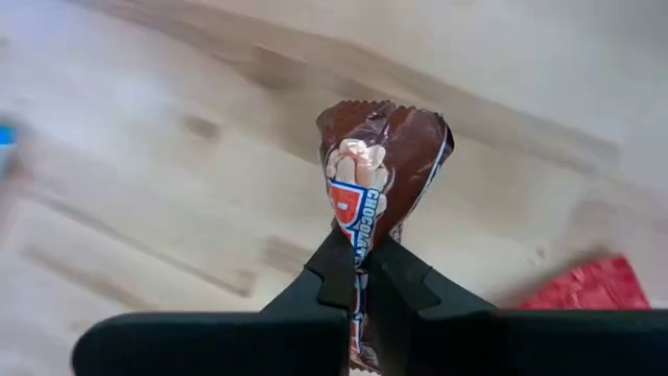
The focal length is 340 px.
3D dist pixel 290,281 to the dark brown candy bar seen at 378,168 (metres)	0.116
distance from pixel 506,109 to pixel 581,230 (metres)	0.064
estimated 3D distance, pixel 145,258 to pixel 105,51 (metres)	0.118
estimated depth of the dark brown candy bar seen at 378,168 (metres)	0.090
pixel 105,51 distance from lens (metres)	0.182
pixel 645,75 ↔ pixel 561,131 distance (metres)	0.036
